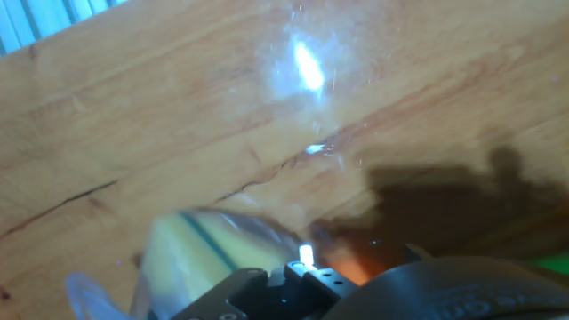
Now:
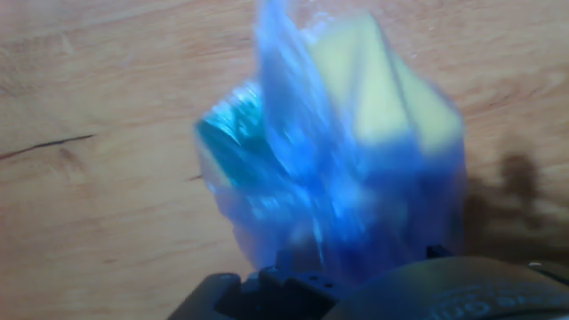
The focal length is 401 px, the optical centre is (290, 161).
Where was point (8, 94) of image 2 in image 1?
[31, 158]
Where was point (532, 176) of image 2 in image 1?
[513, 141]
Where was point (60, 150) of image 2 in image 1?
[90, 200]
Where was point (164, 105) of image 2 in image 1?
[176, 141]
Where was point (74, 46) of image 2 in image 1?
[85, 104]
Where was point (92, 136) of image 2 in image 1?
[116, 182]
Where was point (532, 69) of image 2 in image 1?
[494, 48]
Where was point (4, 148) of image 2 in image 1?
[37, 208]
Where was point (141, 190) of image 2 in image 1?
[169, 221]
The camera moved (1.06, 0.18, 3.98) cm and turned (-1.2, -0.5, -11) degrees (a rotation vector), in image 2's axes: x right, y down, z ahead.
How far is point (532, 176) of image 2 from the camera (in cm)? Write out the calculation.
In image 1: (513, 141)
Lens distortion: small
Corrected for the turn = (513, 141) rotated by (1.2, 0.5, 11) degrees = (518, 176)
Shift in x = 518 - 532 = -14 px
Pixels from centre = 518 - 290 = 228 px
Depth = (focal length × move right - pixels from centre × move ahead) / shift = (401 × 1.06 - 228 × 3.98) / (-14) = (425.06 - 907.44) / (-14) = -482.38 / (-14) = 34.5 cm
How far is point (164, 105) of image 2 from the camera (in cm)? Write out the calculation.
In image 1: (176, 141)
Lens distortion: small
Corrected for the turn = (176, 141) rotated by (1.2, 0.5, 11) degrees = (186, 112)
Shift in x = 186 - 164 = 22 px
Pixels from centre = 186 - 290 = -104 px
Depth = (focal length × move right - pixels from centre × move ahead) / shift = (401 × 1.06 - (-104) × 3.98) / 22 = (425.06 - (-413.92)) / 22 = 838.98 / 22 = 38.1 cm
